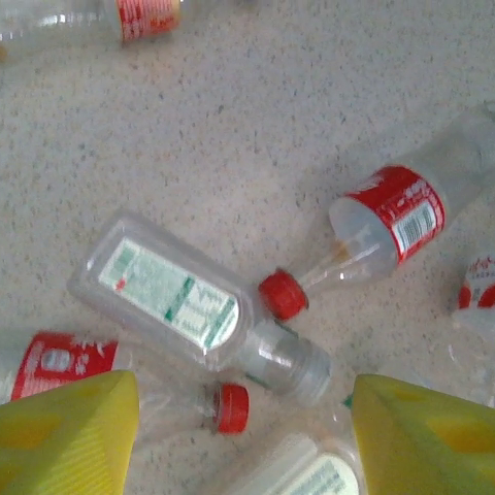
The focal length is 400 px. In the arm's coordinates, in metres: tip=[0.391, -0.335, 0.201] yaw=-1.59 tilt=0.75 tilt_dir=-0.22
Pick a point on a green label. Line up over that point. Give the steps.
Green label: pixel (200, 311)
Spot straight below the gripper: (198, 370)
Error right in the image ~ -0.001 m
Error up in the image ~ 0.031 m
Image right, in the arm's axes = (cos(yaw), sin(yaw)) = (cos(-1.59), sin(-1.59)) = (-0.019, -1.000)
Image up, in the arm's axes = (-sin(yaw), cos(yaw)) = (1.000, -0.019)
Move = error right * image right + error up * image up = -0.001 * (-0.019, -1.000) + 0.031 * (1.000, -0.019) = (0.031, 0.000) m
Target = tip + move = (0.391, -0.335) + (0.031, 0.000) = (0.422, -0.335) m
Distance to move = sqrt(0.031**2 + 0.000**2) = 0.031 m
Lined up to begin with (within 0.02 m)? 0.031 >= 0.02, so no
